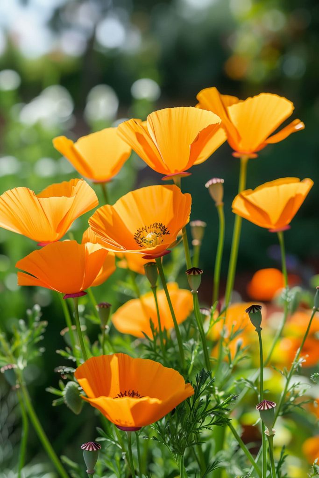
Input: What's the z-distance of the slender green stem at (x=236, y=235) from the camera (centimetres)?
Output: The slender green stem at (x=236, y=235) sits about 50.7 centimetres away.
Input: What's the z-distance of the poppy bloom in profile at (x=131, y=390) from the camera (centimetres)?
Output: The poppy bloom in profile at (x=131, y=390) sits about 41.7 centimetres away.
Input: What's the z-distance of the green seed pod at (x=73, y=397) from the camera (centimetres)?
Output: The green seed pod at (x=73, y=397) sits about 44.0 centimetres away.
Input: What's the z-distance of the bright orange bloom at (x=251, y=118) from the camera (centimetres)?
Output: The bright orange bloom at (x=251, y=118) sits about 47.9 centimetres away.
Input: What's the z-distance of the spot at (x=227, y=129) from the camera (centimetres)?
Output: The spot at (x=227, y=129) sits about 47.2 centimetres away.
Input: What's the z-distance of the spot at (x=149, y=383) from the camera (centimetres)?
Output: The spot at (x=149, y=383) sits about 41.4 centimetres away.
